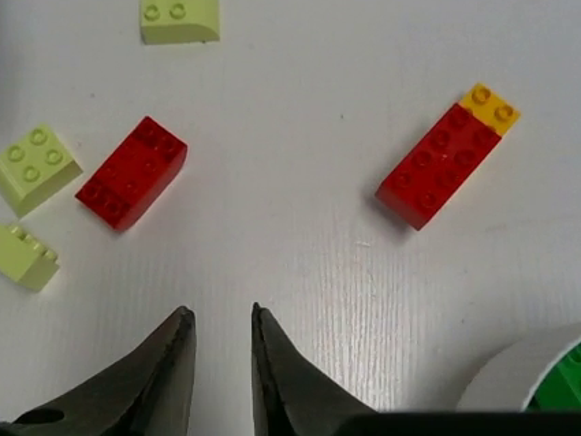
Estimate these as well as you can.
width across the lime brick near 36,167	0.05 m.
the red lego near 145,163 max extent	0.06 m.
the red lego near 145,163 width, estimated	0.03 m.
